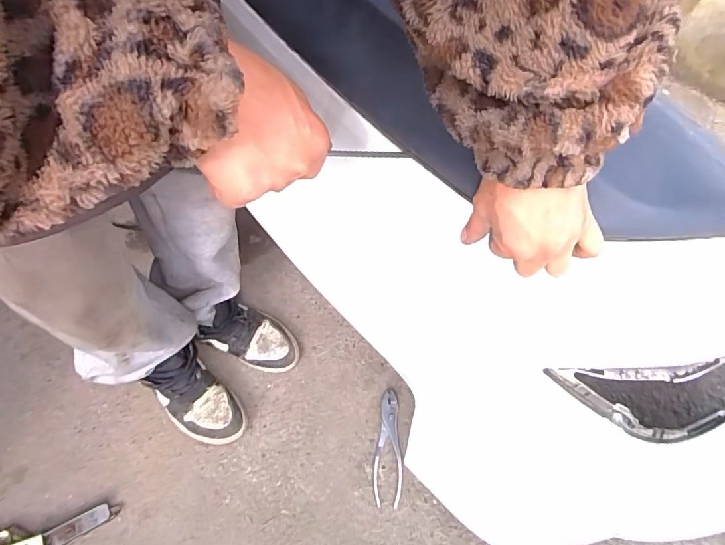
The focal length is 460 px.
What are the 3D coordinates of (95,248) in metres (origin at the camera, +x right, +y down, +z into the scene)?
(-0.262, -0.023, 0.451)

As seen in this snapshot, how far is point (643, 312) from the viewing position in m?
0.466

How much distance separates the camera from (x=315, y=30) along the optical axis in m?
0.515

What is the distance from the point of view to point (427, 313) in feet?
1.785

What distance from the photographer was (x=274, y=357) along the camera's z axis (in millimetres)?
863

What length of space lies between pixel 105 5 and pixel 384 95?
28.5 cm

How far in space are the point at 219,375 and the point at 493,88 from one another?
2.433 ft

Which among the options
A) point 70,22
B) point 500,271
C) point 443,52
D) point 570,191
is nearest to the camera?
point 70,22

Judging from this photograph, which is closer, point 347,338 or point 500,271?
point 500,271

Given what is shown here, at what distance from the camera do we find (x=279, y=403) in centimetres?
85.5

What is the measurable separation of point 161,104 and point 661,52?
27.8cm

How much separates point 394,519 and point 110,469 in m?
0.488

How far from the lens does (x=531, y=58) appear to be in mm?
277

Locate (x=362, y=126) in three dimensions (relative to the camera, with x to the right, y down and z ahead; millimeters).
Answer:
(0, -149, 469)

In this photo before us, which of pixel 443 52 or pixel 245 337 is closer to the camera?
pixel 443 52

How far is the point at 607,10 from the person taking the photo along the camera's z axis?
0.825 feet

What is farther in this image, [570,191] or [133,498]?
[133,498]

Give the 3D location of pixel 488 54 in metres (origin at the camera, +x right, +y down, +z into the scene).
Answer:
(0.077, -0.133, 0.281)

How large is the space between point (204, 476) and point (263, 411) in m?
0.142

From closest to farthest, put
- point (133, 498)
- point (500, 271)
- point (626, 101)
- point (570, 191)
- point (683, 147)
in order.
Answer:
1. point (626, 101)
2. point (570, 191)
3. point (683, 147)
4. point (500, 271)
5. point (133, 498)

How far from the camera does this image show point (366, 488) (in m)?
0.791

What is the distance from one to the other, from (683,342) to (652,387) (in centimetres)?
55.7

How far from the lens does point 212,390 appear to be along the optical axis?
80.3 centimetres
